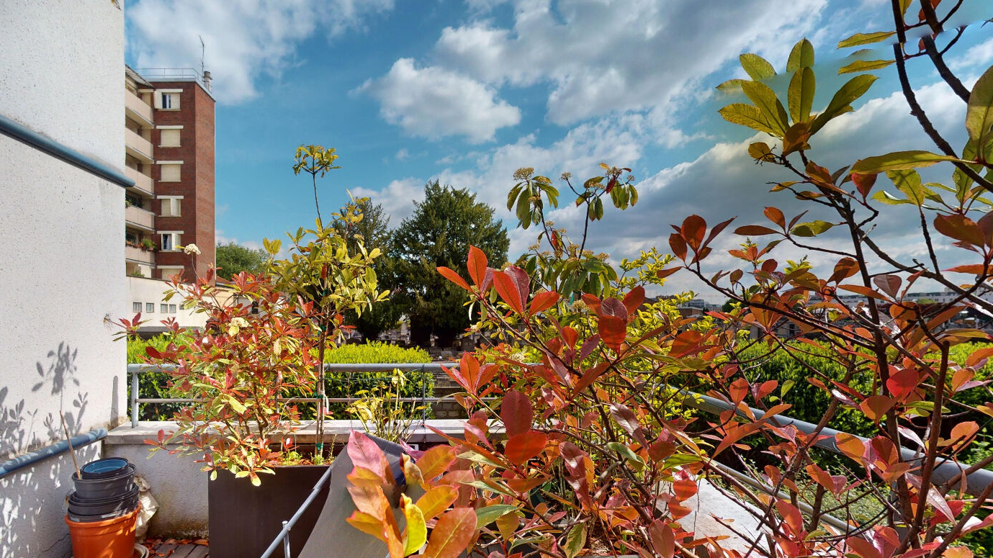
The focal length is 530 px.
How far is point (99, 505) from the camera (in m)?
2.818
